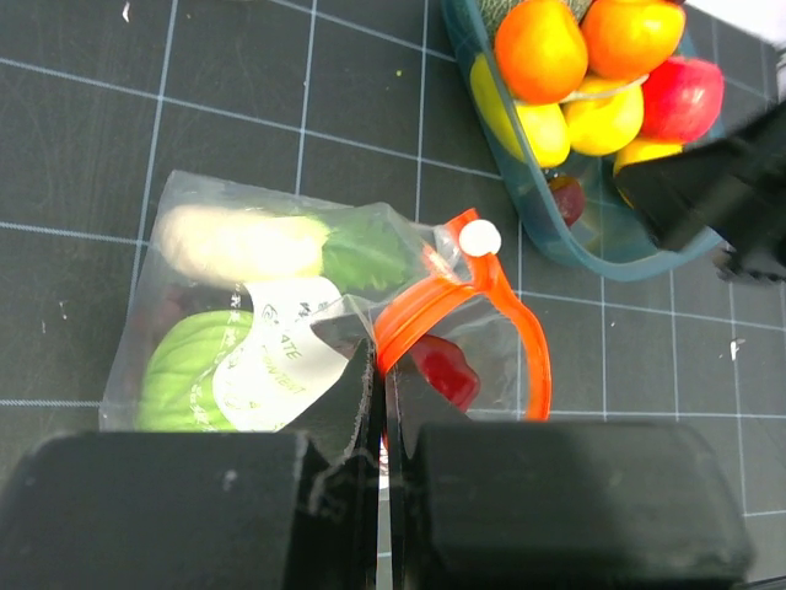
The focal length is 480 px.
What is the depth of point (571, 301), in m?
0.471
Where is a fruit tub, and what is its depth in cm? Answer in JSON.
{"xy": [607, 242], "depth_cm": 50.0}
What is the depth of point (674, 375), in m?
0.515
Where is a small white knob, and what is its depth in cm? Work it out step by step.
Location: (479, 239)
Edge pixels: (459, 238), (501, 238)
Apparent size = 501 - 459 = 42 px
Actual size ≈ 1.7 cm
Depth = focal length * actual size / apparent size = 480 * 1.7 / 42 = 19.4 cm
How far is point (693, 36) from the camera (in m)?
0.608
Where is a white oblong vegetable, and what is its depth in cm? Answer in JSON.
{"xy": [219, 246], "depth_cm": 26.2}
